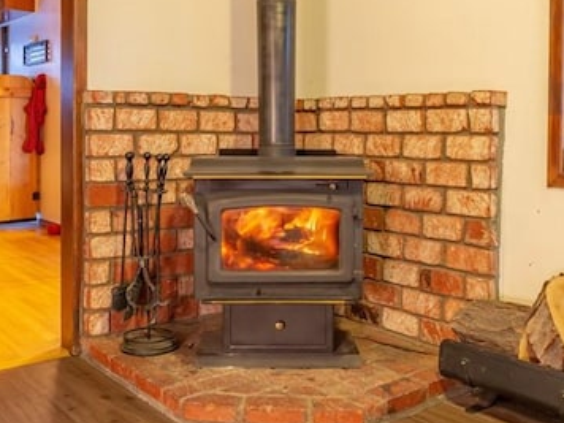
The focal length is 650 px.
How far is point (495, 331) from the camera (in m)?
2.330
